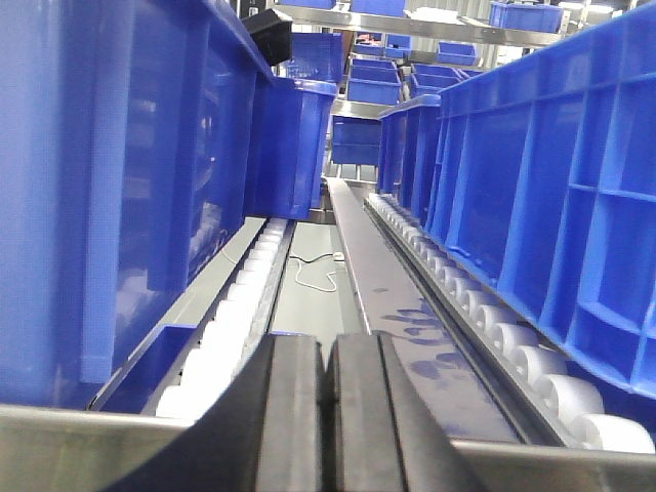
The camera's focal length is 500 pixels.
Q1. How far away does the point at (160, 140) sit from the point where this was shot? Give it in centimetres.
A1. Looks like 23.4 cm.

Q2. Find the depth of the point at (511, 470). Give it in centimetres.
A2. Looks like 17.6 cm.

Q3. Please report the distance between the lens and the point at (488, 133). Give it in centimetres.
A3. The depth is 39.5 cm.

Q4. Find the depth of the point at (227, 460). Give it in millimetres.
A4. 66 mm or so.

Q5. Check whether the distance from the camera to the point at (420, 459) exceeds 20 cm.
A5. no

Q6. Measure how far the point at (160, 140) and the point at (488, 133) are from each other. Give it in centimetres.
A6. Estimated: 26.2 cm.

